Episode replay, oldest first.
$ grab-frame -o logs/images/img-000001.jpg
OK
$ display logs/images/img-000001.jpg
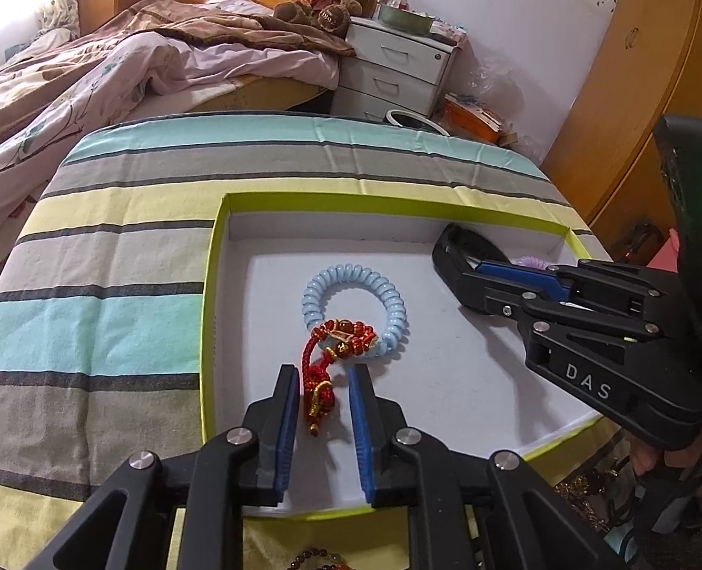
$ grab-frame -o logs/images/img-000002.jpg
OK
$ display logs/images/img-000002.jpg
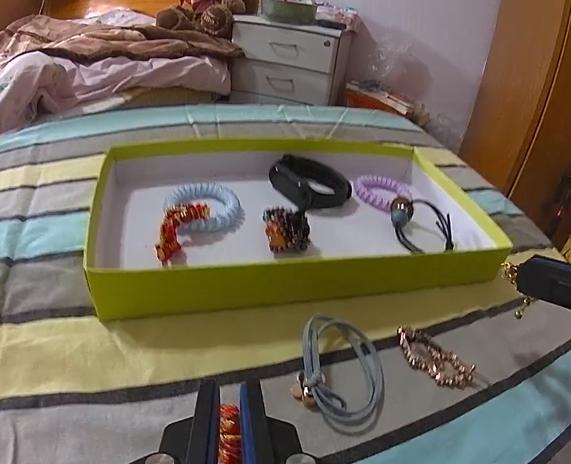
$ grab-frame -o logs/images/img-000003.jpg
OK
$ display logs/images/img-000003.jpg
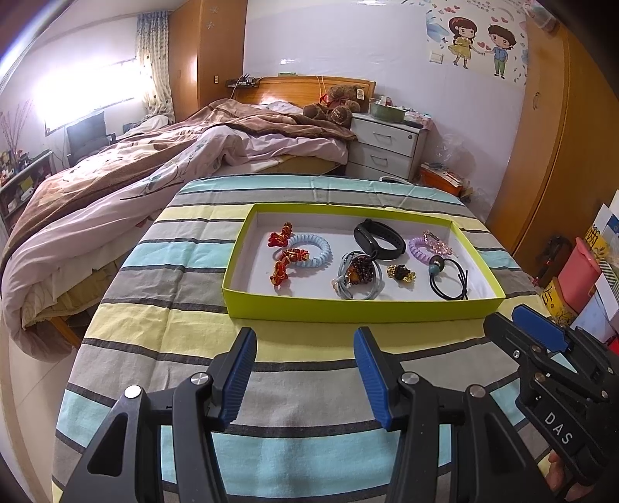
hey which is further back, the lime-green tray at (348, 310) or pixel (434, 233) pixel (434, 233)
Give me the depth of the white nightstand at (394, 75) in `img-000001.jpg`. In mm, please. 1023
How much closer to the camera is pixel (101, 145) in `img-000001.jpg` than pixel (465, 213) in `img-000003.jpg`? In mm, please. 185
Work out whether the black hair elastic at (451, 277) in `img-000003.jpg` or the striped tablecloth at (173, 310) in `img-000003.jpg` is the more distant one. black hair elastic
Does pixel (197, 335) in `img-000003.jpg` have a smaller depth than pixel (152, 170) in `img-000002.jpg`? Yes
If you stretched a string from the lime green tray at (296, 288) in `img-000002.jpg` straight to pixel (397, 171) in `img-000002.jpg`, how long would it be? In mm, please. 212
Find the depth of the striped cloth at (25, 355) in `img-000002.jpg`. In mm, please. 139
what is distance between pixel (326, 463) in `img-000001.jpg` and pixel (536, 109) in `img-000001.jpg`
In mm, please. 1731
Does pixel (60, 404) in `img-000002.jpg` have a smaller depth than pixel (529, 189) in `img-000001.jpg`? Yes
